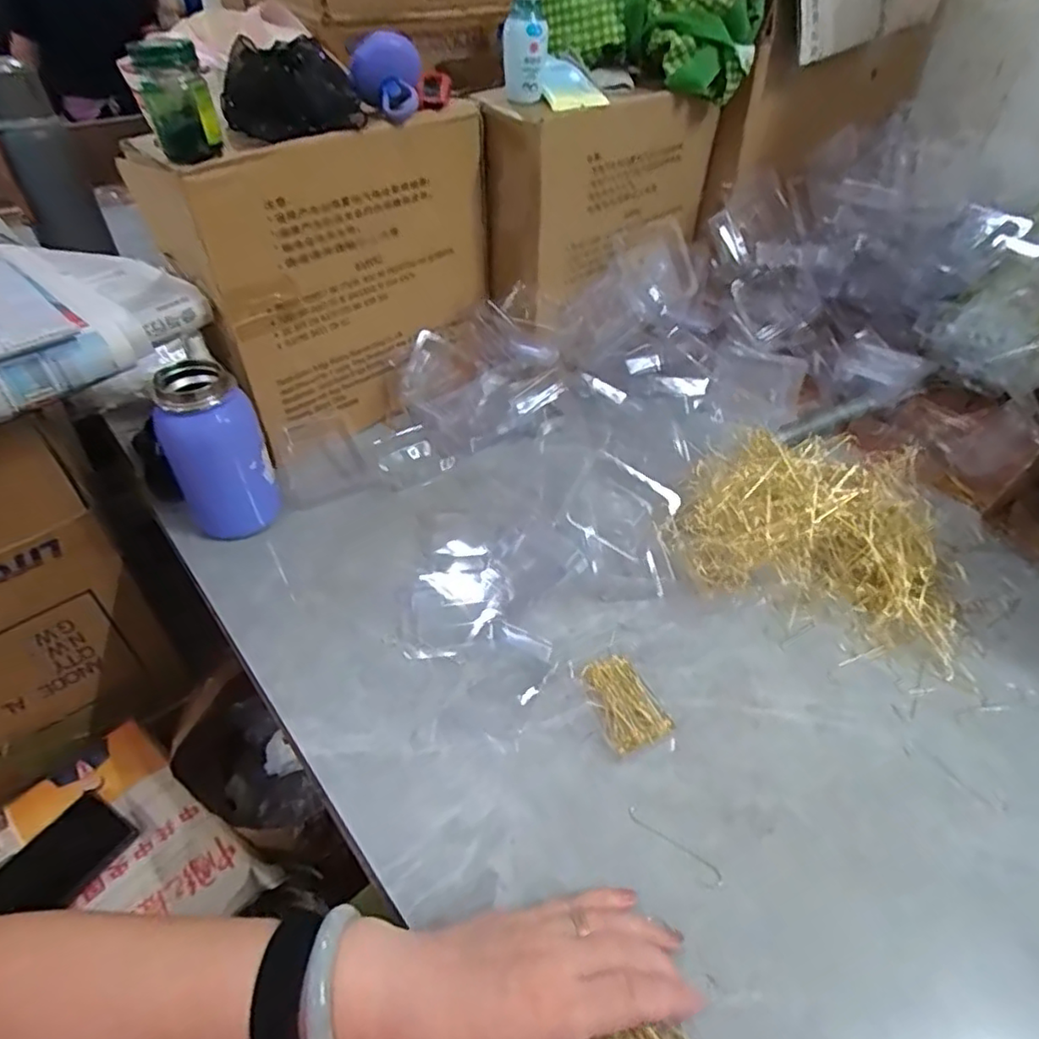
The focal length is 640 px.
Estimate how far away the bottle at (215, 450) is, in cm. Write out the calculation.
Edges: (179, 362), (252, 535)
True span ≈ 15.7 cm
Span in pixels = √((252 - 179)² + (535 - 362)²) = 188 px
Distance from the camera = focal length × true span / span in pixels = 640 × 15.7 / 188 = 53.4 cm
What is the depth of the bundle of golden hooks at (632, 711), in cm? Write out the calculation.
Edges: (604, 657), (646, 747)
True span ≈ 6.9 cm
Span in pixels = √((646 - 604)² + (747 - 657)²) = 99 px
Distance from the camera = focal length × true span / span in pixels = 640 × 6.9 / 99 = 44.6 cm
